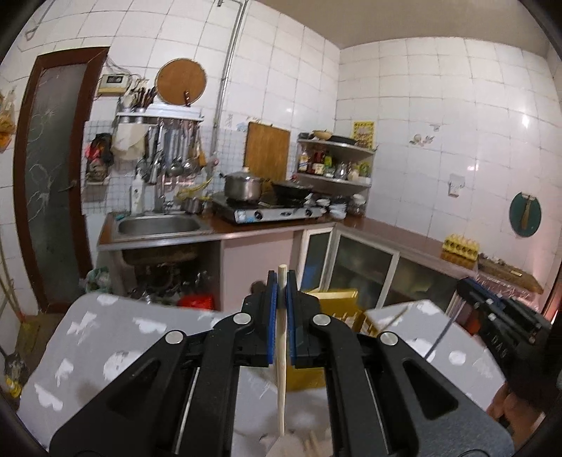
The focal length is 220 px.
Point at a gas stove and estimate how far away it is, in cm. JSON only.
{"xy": [268, 210], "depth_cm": 128.1}
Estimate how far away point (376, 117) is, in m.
1.788
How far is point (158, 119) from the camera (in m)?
1.078
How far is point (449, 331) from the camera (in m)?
0.425
